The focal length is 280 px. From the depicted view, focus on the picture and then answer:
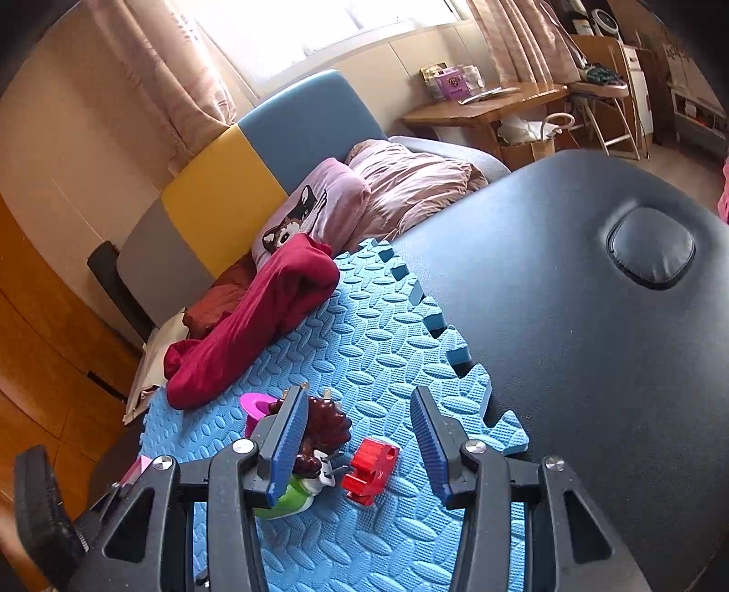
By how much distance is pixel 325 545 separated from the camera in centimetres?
15.1

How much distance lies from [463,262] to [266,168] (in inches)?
28.65

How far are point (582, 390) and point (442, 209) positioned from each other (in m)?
0.351

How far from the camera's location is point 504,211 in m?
0.303

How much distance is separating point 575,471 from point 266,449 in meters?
0.172

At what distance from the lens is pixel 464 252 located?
28.8 centimetres

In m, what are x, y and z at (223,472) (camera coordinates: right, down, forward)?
(-0.037, 0.043, 0.062)

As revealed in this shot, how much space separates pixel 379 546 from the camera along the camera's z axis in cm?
13.8

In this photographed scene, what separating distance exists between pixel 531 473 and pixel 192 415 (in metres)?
0.411

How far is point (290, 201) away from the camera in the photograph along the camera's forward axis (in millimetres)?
722

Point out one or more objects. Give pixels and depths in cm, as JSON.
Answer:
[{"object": "dark padded worktop", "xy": [592, 364], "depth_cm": 14.6}]

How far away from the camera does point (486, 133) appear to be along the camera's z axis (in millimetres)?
607

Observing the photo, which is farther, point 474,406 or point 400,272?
point 400,272

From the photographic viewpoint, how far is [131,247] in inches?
30.66

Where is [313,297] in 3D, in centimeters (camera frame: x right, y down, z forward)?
(-5.1, -2.3, 31.4)

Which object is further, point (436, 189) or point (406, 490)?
point (436, 189)

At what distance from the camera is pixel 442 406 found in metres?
0.188

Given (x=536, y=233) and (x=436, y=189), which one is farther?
(x=436, y=189)
